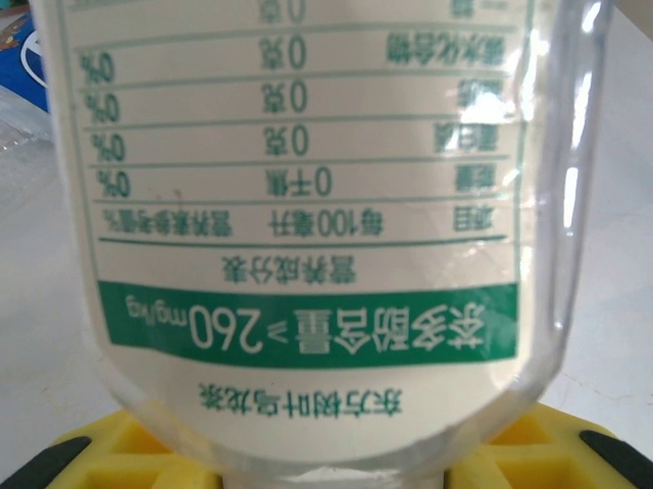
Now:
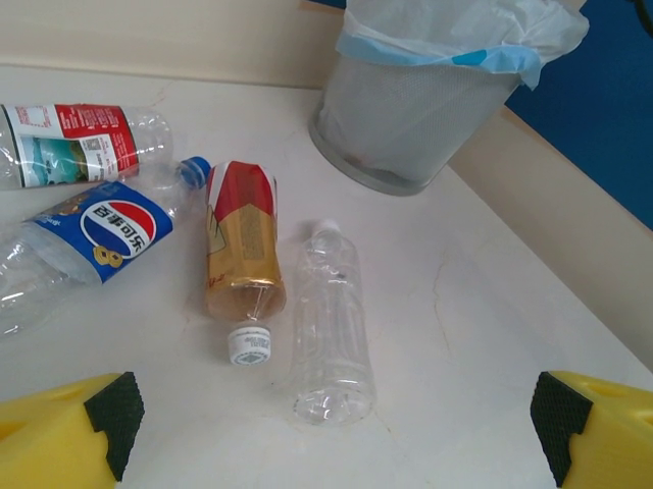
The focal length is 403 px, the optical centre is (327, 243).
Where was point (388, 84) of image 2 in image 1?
out of view
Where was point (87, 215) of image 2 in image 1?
[29, 47]
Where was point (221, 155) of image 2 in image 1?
out of view
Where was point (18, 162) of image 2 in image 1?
out of view
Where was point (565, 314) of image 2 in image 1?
out of view
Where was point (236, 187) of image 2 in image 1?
out of view
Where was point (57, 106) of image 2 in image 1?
out of view
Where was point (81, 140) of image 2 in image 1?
out of view
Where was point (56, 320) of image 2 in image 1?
[43, 194]
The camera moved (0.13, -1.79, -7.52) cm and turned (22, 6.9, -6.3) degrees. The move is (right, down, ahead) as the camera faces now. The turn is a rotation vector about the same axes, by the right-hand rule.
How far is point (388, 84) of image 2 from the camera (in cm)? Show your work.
Same point in image 1: out of view, so can't triangulate
Depth by eye: about 46.0 cm
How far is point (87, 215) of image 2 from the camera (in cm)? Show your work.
Same point in image 1: (29, 47)
Lens distortion: small
Without the rotation = (29, 47) rotated by (-22, -6.9, 6.3) degrees = (5, 174)
Disparity in x = 5 - 87 = -82 px
Pixels from centre = 5 - 327 = -322 px
Depth = (focal length * move right - pixels from centre * move ahead) / disparity = (403 * 0.13 - (-322) * (-7.52)) / (-82) = (52.39 - 2421.44) / (-82) = -2369.05 / (-82) = 28.9 cm
